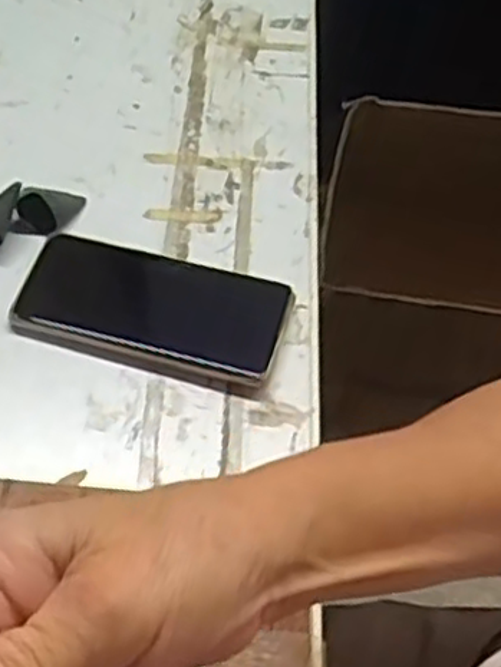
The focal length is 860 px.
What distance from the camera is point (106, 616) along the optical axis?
20.7cm

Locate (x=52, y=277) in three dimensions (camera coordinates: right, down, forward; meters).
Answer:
(-0.122, -0.035, 0.518)

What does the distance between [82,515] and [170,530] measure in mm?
23

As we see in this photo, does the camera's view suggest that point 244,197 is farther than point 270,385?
Yes

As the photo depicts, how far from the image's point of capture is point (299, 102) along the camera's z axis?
0.652 m

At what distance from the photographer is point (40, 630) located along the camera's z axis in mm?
206

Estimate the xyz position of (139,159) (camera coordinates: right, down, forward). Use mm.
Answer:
(-80, -125, 609)

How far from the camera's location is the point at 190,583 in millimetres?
221

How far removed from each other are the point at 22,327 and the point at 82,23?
12.20 inches

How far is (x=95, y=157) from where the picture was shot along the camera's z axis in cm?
60.5

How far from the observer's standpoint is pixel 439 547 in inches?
11.46

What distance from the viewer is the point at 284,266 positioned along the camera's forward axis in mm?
556

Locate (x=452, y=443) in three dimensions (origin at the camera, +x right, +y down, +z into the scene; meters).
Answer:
(0.066, 0.037, 0.301)

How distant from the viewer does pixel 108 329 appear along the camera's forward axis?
0.505 meters

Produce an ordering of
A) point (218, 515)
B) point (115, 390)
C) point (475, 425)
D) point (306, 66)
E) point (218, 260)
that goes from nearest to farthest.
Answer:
point (218, 515), point (475, 425), point (115, 390), point (218, 260), point (306, 66)

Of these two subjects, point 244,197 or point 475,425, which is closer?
point 475,425

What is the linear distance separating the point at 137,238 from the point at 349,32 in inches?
28.97

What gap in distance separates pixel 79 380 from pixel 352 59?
853 mm

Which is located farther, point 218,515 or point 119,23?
point 119,23

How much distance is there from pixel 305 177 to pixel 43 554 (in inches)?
16.96

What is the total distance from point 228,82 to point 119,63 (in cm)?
8.8

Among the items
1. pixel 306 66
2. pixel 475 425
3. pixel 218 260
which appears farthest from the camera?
pixel 306 66

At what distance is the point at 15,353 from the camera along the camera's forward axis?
0.509m
